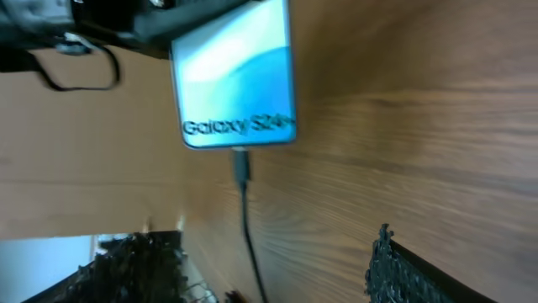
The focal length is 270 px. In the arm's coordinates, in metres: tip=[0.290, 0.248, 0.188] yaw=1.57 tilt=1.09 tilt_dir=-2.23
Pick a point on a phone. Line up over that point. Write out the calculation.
Phone: at (232, 70)
Going straight down, the gripper lands at: (488, 218)
Offset right in the picture ≈ -0.058 m
Offset up in the picture ≈ 0.091 m
Picture right, in the arm's axes = (cos(yaw), sin(yaw)) = (cos(1.57), sin(1.57)) = (0.001, 1.000)
Picture up, in the arm's axes = (-sin(yaw), cos(yaw)) = (-1.000, 0.001)
Move = offset right * picture right + offset up * picture up = -0.058 * (0.001, 1.000) + 0.091 * (-1.000, 0.001) = (-0.091, -0.058) m
Target = tip + move = (0.290, 0.248) + (-0.091, -0.058) = (0.199, 0.190) m
Length of the move = sqrt((-0.091)^2 + (-0.058)^2) = 0.108 m
Lined up already (within 0.02 m)? 0.108 >= 0.02, so no
